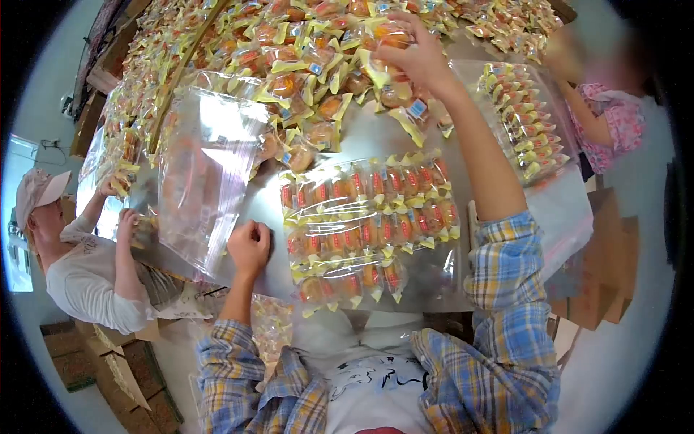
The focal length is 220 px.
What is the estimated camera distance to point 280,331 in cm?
110.5

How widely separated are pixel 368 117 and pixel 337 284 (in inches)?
14.93

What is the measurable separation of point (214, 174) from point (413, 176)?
409 millimetres

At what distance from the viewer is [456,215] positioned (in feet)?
1.290

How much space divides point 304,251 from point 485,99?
0.642 meters

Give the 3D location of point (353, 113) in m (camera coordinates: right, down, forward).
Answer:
(0.026, -0.239, 0.488)

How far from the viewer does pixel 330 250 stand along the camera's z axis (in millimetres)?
408

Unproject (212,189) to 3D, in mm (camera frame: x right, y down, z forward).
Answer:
(-287, -55, 432)

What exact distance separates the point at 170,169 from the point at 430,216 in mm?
573

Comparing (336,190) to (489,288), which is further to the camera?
(336,190)

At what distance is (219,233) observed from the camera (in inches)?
17.74

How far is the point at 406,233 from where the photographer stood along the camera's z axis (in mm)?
400

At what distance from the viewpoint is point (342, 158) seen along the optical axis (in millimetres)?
504

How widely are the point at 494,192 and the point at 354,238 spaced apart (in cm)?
25.1

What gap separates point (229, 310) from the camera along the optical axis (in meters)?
0.353

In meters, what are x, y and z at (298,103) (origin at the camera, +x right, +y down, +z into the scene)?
(-0.096, -0.240, 0.433)

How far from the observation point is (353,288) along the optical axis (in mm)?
401

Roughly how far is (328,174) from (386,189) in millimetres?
112

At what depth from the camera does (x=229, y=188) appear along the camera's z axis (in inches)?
17.41
